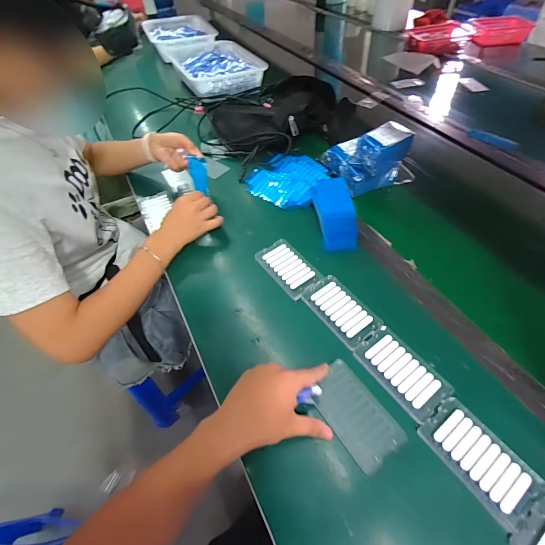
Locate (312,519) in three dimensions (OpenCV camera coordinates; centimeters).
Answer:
(4.6, 27.5, 33.3)

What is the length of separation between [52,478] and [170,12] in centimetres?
228.1

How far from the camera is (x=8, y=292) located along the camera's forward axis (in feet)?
1.400

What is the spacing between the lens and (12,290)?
425 millimetres

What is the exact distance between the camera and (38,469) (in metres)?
1.234

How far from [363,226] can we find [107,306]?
477 mm

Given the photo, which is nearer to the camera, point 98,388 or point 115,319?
point 115,319

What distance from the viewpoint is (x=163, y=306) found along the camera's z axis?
748 millimetres

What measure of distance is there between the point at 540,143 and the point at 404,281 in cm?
195.9

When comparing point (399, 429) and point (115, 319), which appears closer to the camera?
point (399, 429)

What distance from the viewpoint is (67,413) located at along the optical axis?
1192 mm

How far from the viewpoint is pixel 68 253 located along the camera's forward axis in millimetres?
530

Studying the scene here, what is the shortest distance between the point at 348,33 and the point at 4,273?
228.9cm

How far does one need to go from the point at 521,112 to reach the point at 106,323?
229.2 centimetres

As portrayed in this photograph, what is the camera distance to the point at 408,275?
514 mm

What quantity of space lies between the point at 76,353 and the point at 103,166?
52.6 centimetres

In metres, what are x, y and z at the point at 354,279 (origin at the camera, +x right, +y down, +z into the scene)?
(0.145, 0.013, 0.515)

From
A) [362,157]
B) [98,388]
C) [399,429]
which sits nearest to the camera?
[399,429]

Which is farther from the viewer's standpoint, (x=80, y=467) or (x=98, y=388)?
(x=80, y=467)

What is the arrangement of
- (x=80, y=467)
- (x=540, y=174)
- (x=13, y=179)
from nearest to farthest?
(x=13, y=179) → (x=540, y=174) → (x=80, y=467)

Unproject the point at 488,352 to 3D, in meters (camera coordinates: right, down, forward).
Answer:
(0.314, 0.115, 0.417)

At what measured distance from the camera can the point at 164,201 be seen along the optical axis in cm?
69.4

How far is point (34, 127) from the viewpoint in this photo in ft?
1.864
